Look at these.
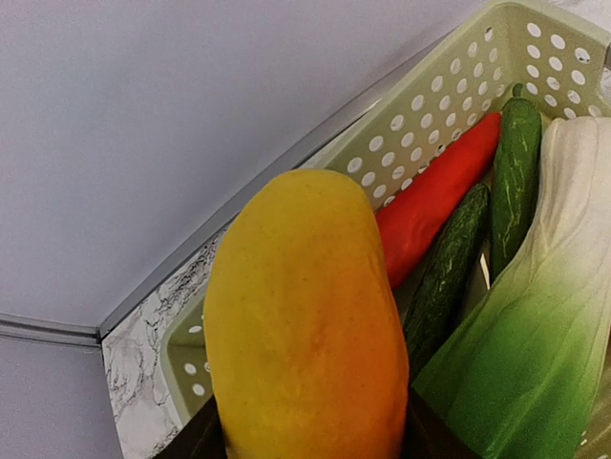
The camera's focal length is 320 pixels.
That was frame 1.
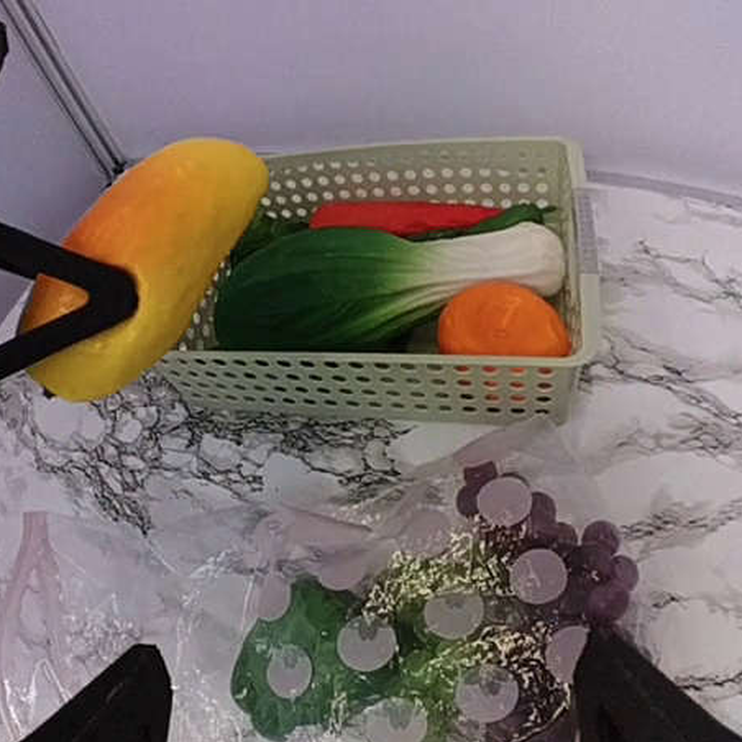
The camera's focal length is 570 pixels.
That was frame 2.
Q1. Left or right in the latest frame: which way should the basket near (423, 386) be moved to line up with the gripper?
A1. left

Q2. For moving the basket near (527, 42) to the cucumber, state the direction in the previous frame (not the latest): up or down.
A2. down

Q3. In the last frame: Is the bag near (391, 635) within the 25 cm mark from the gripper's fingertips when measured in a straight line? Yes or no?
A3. yes

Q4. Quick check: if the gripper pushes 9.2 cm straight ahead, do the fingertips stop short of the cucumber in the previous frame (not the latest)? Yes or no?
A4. no

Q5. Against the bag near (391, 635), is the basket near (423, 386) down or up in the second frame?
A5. up

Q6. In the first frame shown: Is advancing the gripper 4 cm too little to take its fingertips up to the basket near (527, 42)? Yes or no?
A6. yes

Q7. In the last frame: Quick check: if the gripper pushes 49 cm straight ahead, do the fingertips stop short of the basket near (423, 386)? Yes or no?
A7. no

